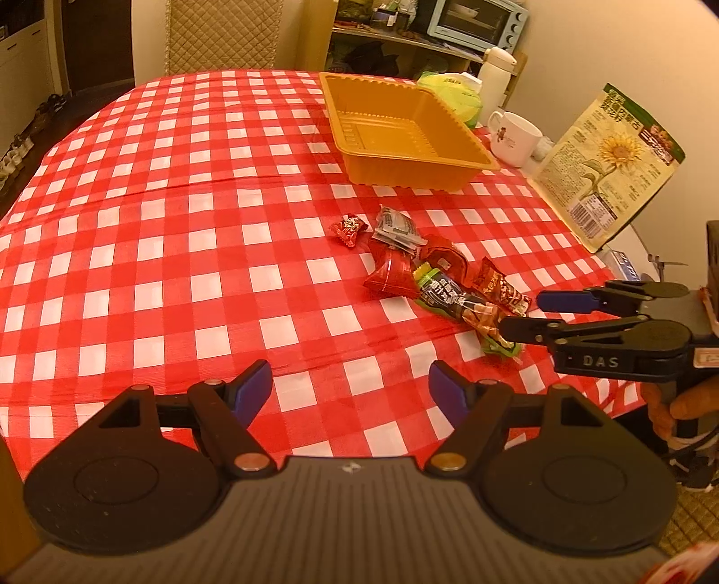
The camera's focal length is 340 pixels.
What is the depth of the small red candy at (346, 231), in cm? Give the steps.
Real span ≈ 3.1 cm
Endpoints: (339, 240), (359, 217)
Span in pixels = √((359 - 339)² + (240 - 217)²) = 30 px
Depth = focal length · real span / span in pixels = 340 · 3.1 / 30 = 35.1 cm
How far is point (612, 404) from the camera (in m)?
0.34
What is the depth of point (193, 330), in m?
0.25
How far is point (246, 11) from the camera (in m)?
0.86
